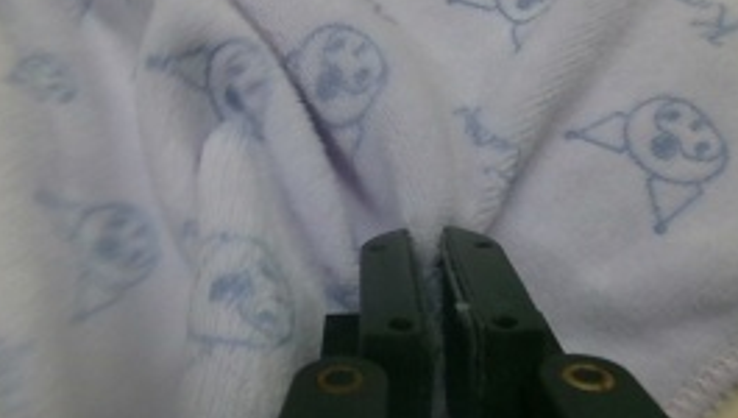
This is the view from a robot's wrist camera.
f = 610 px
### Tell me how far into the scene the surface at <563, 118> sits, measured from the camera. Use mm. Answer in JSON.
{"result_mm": 125}

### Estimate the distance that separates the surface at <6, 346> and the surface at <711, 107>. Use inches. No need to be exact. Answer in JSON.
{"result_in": 6}

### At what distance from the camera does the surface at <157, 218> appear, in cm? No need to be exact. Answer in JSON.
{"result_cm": 14}

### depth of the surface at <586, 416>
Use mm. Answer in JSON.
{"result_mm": 61}

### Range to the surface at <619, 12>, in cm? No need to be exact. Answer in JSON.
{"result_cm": 13}

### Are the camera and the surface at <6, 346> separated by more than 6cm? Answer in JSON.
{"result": true}

